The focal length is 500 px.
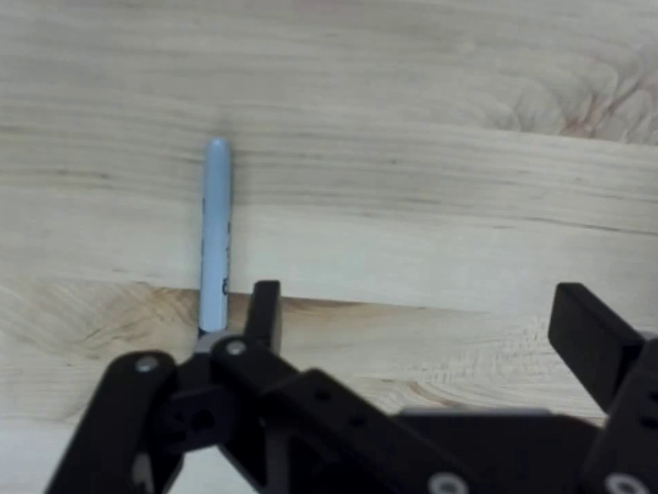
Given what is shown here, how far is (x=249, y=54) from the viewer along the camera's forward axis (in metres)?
0.191

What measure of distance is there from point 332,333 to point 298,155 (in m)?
0.087

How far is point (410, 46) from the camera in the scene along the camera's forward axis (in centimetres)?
19.2

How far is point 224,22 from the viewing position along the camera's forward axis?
0.186m

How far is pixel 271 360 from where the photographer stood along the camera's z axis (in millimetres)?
110

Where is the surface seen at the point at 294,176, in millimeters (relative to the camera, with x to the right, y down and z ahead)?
(-14, -29, 210)

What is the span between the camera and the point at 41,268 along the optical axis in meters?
0.221

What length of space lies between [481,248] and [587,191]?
0.050 m

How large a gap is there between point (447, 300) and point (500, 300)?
25 mm

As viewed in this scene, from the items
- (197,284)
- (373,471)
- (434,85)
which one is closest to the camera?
(373,471)

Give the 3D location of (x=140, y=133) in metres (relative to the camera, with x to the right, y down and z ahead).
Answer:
(-0.075, -0.045, 0.200)

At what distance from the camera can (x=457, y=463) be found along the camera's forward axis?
0.241 feet

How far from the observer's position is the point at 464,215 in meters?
0.220

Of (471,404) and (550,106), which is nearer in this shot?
(550,106)

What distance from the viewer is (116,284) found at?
225mm

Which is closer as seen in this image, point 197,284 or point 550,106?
point 550,106

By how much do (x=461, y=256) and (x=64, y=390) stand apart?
7.94 inches

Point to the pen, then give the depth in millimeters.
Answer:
[215, 232], 208 millimeters
